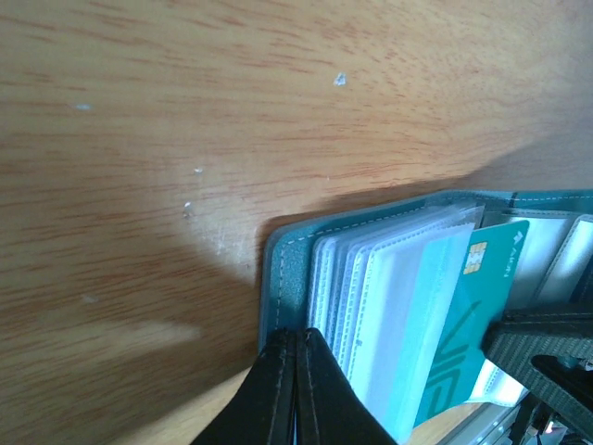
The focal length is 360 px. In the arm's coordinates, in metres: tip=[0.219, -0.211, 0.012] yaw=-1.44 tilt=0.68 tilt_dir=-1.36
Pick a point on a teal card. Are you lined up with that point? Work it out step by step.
Teal card: at (480, 296)
Going straight down, the gripper lands at: (282, 336)
Gap right in the picture ~ 0.070 m
Gap up in the picture ~ -0.005 m, after correcting for the viewing angle (in raw pixels, the point is above the landing spot)
Picture right, in the arm's axes = (cos(yaw), sin(yaw)) = (cos(-1.44), sin(-1.44)) = (0.130, -0.991)
Picture up, in the arm's axes = (-sin(yaw), cos(yaw)) = (0.991, 0.130)
Move = gap right * picture right + gap up * picture up = 0.070 * (0.130, -0.991) + (-0.005) * (0.991, 0.130) = (0.004, -0.070) m
Goal = tip + move = (0.219, -0.211) + (0.004, -0.070) = (0.223, -0.281) m
Length of the move = sqrt(0.004**2 + (-0.070)**2) = 0.070 m
Lined up (within 0.02 m)? 0.070 >= 0.02, so no
